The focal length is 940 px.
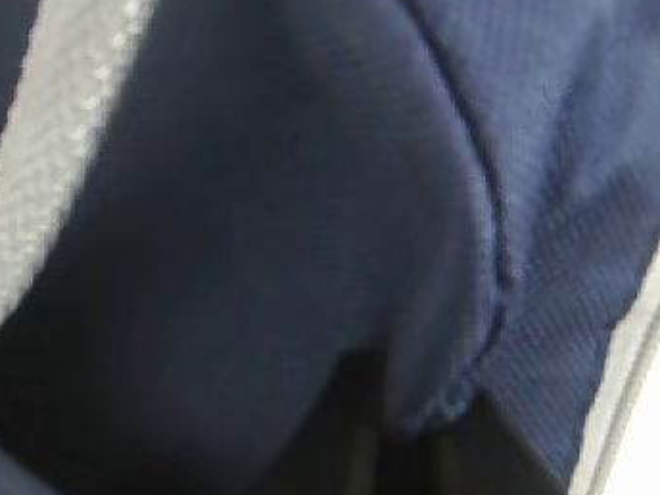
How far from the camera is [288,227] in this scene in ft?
0.39

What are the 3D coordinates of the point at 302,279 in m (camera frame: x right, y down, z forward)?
(-0.003, 0.004, 0.120)

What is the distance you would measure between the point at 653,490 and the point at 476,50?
39.7 cm

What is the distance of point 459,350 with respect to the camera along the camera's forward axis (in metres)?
0.10

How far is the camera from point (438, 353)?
104mm

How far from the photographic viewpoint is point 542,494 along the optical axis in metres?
0.08

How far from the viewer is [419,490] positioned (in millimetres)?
99

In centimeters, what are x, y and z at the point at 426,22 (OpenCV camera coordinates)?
(1.0, -2.3, 9.5)

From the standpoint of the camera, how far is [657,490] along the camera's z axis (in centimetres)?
44.5

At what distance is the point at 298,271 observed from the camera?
0.12m

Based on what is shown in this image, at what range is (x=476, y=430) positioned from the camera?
0.10 meters

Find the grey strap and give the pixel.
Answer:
(83,60)

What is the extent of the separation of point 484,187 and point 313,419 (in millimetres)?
30
